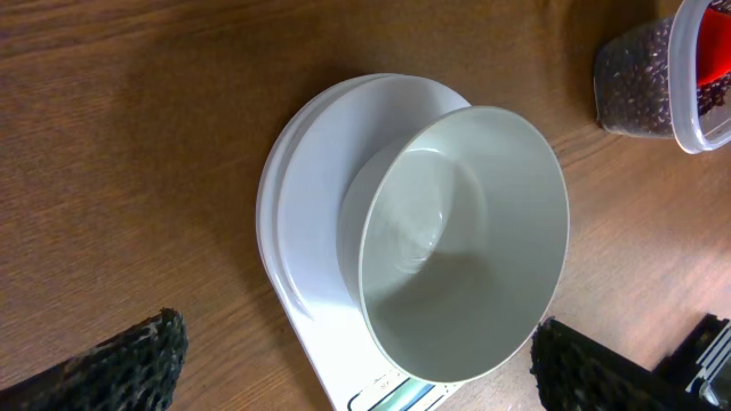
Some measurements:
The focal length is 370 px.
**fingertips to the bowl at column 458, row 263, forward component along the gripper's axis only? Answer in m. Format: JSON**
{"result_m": 0.105}

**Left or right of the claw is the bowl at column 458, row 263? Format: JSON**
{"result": "right"}

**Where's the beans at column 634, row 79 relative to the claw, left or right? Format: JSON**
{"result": "right"}

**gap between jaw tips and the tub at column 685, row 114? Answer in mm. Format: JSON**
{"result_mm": 298}

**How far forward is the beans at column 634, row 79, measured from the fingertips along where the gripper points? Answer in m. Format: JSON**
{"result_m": 0.230}

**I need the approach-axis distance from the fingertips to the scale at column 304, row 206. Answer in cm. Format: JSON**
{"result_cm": 8.2}

